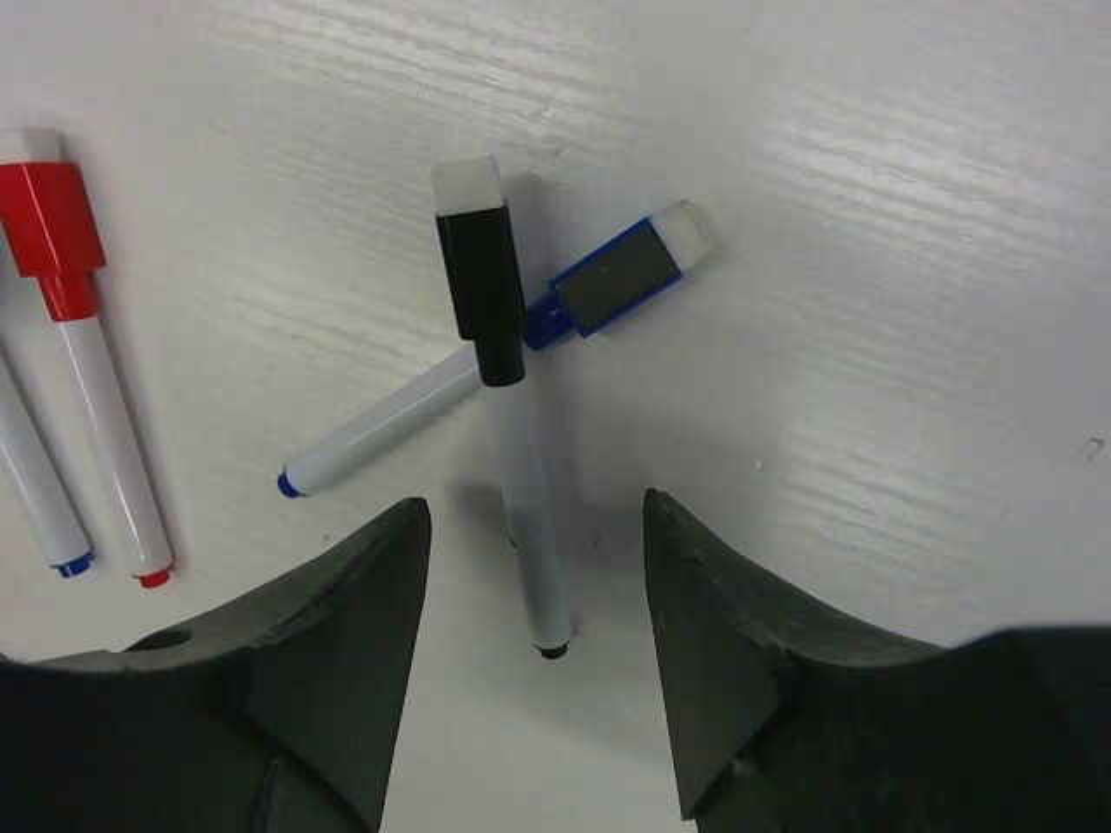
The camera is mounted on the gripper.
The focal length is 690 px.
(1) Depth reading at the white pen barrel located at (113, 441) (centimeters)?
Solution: 16.6 cm
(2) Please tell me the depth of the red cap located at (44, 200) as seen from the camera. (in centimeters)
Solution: 14.4 cm
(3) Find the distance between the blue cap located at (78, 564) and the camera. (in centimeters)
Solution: 18.3 cm
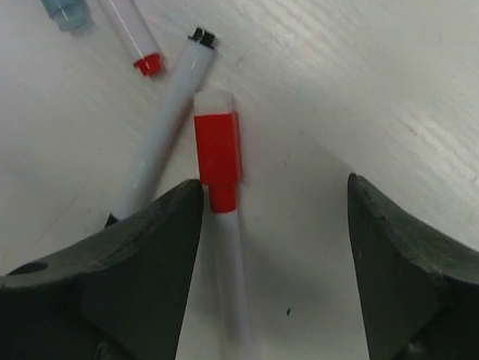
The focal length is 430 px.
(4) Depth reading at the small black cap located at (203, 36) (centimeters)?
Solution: 14.3 cm
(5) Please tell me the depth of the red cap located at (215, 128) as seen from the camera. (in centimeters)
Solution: 14.2 cm
